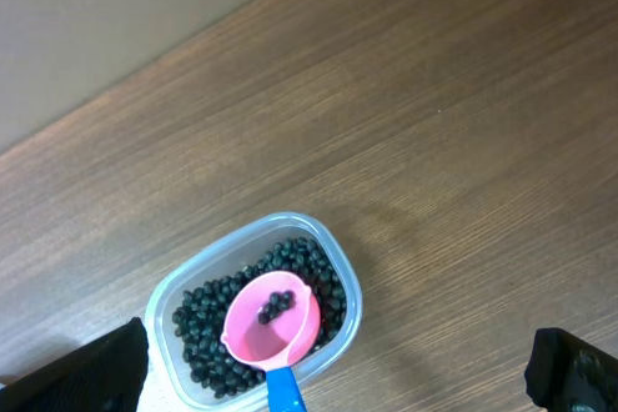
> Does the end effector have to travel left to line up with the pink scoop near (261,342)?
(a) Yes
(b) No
a
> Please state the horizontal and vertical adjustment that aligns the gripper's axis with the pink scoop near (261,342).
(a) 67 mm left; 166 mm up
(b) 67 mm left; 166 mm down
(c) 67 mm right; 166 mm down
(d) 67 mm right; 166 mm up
b
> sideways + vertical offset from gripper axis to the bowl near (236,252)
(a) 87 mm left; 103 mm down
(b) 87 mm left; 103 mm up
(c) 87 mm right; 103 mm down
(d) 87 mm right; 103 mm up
a
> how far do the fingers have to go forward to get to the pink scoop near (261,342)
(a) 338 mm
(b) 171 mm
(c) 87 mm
b
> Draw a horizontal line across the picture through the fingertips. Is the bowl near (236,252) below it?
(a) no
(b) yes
a
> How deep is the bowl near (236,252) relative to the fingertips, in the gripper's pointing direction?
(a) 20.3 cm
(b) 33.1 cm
a
